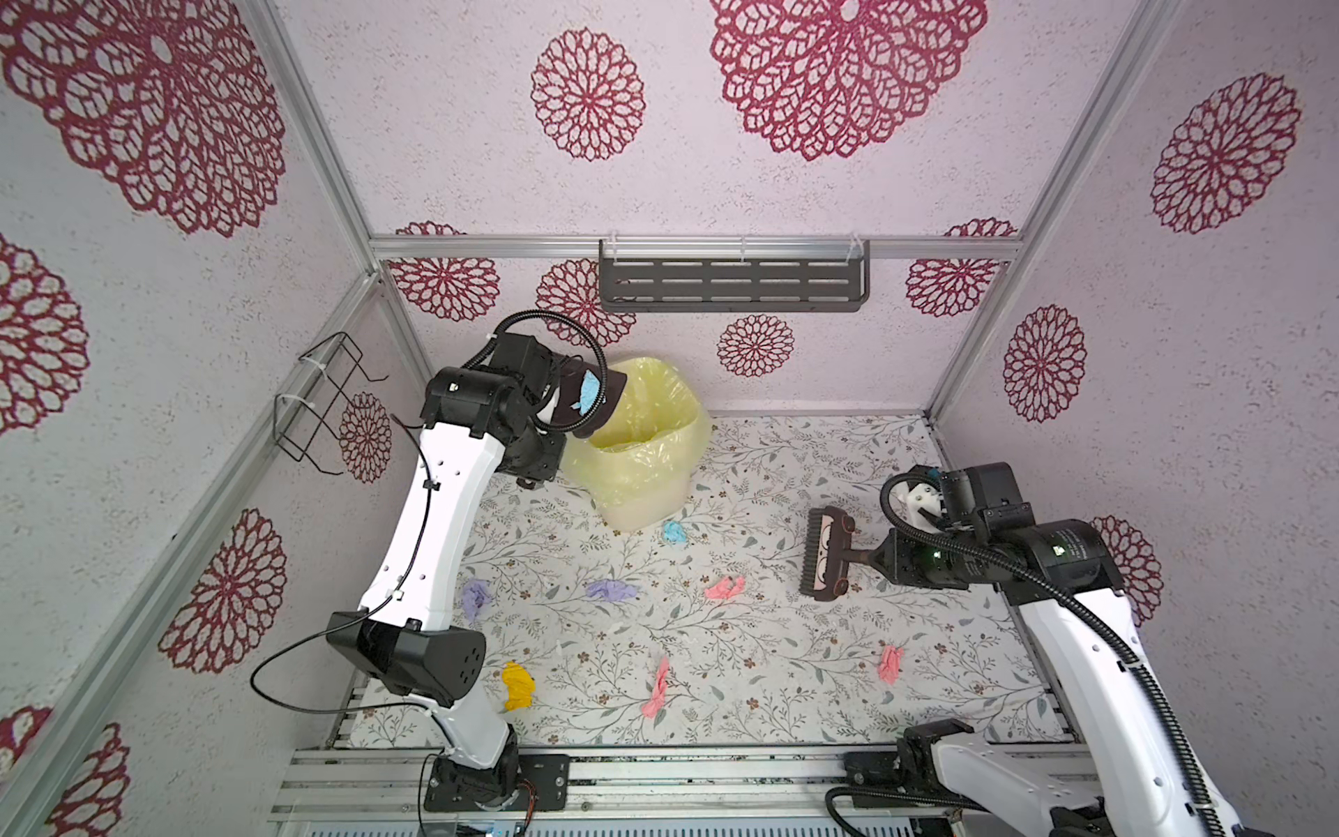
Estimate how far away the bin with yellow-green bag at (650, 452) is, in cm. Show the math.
Endpoints: (601, 510), (699, 394)
True size ~ 26.0 cm
Size in pixels = sqrt((699 - 601)**2 + (510 - 394)**2) = 152 px
Focal length ~ 520 px
Distance = focal length * true size / size in pixels = 520 * 26.0 / 152 = 88.9 cm
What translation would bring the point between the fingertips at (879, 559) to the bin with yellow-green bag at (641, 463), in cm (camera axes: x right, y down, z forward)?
-33.0, -13.1, 10.1
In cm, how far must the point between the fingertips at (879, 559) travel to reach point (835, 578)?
10.0
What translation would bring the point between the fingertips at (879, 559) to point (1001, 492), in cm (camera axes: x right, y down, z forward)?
3.8, -10.3, -20.2
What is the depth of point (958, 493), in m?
0.538
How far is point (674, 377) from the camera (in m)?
0.933
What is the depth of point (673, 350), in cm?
115.0
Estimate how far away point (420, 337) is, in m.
1.099
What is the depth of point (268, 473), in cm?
68.9
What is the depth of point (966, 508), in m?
0.531
